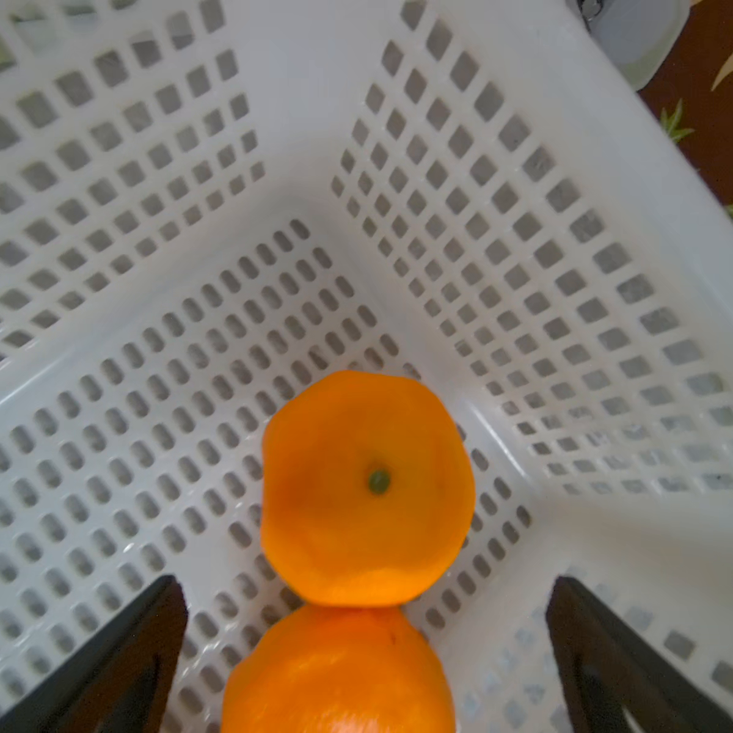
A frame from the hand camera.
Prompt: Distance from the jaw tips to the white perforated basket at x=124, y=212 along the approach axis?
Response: Estimated 8.2 cm.

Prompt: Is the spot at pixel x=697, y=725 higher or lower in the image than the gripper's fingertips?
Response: The spot at pixel x=697, y=725 is lower in the image.

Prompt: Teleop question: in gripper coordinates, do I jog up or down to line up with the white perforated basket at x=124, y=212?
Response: Go up.

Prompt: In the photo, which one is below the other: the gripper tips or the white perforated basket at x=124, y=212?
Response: The gripper tips appear below the white perforated basket at x=124, y=212 in the photo.

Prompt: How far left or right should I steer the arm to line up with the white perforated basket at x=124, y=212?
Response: Should be 8.2 cm left.

